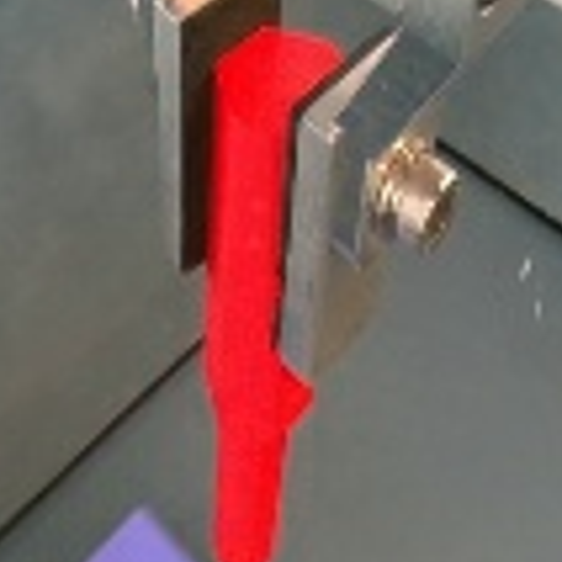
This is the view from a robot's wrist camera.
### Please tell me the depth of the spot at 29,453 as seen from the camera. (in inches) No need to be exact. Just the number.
18

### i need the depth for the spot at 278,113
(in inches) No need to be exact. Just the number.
5

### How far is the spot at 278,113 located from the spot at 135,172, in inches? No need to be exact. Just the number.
15

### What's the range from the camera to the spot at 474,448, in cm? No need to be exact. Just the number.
50

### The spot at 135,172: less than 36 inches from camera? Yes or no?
yes

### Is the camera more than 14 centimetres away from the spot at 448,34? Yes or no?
no

